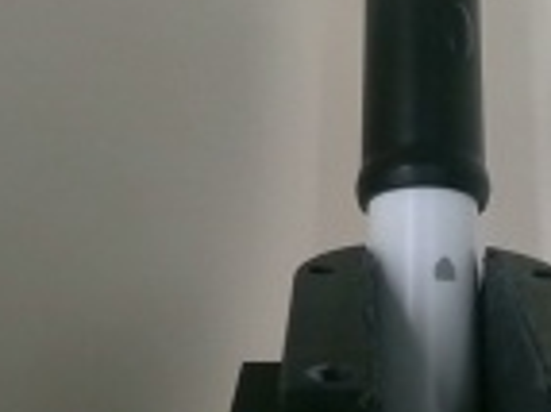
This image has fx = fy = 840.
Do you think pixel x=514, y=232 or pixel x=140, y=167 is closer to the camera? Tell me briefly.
Closer: pixel x=140, y=167
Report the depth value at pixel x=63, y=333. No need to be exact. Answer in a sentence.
Pixel x=63, y=333 sits about 0.08 meters away.
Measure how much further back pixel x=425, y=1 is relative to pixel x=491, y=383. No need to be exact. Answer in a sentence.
The gap is 0.02 meters.
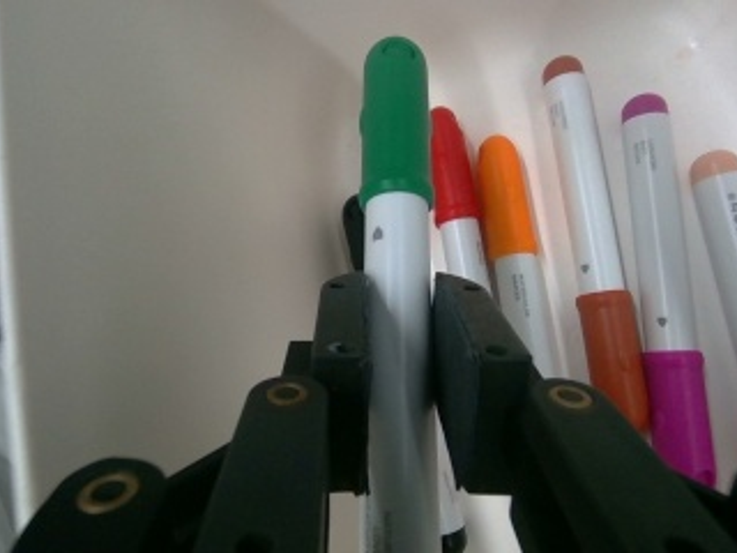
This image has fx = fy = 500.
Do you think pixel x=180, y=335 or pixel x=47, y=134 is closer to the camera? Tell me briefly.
Closer: pixel x=47, y=134
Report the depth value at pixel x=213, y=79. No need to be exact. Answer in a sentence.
Pixel x=213, y=79 sits about 0.13 meters away.
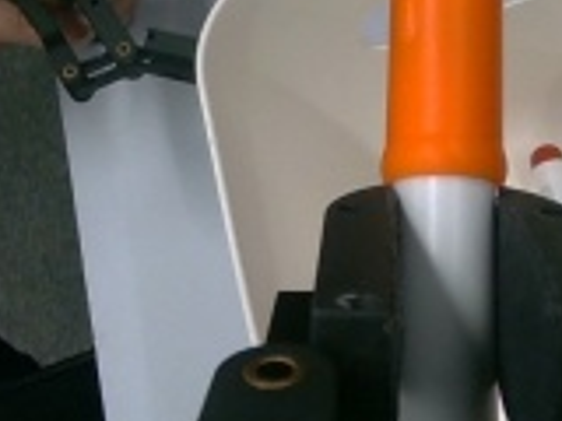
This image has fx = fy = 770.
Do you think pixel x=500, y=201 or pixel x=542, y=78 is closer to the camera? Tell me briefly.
Closer: pixel x=500, y=201
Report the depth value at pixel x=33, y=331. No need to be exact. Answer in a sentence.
Pixel x=33, y=331 sits about 1.14 meters away.
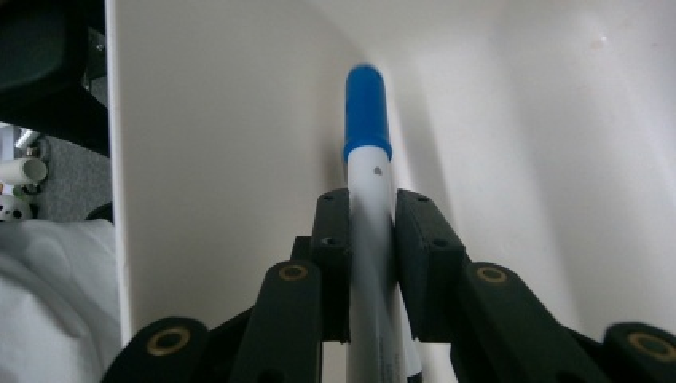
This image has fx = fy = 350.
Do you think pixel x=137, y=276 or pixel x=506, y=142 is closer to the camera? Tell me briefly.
Closer: pixel x=137, y=276
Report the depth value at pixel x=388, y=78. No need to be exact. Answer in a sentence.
Pixel x=388, y=78 sits about 0.20 meters away.
